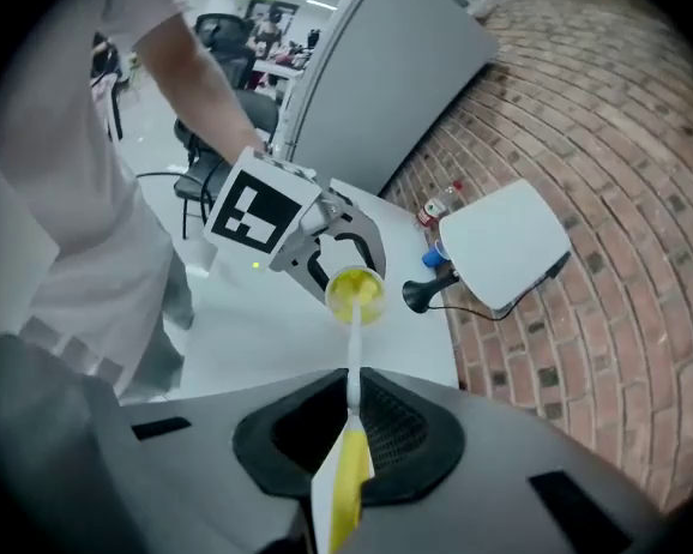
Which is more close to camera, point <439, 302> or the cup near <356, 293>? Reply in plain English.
The cup near <356, 293> is nearer.
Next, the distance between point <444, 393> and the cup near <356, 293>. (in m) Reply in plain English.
I'd say 0.162 m.
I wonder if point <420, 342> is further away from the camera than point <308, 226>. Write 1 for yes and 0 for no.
1
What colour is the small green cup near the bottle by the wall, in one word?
Blue
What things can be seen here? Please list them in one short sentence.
There are two grippers, a cup with something yellow in it, a white and yellow tool, a bottle, a small cup, a white panel on a black base, a table, chairs, a person and a brick wall.
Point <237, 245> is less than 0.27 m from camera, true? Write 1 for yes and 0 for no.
1
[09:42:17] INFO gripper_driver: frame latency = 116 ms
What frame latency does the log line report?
The frame latency is 116 ms.
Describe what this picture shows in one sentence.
One gripper holds a long white and yellow tool reaching into a cup held by another gripper over a white table, with a person standing at the left.
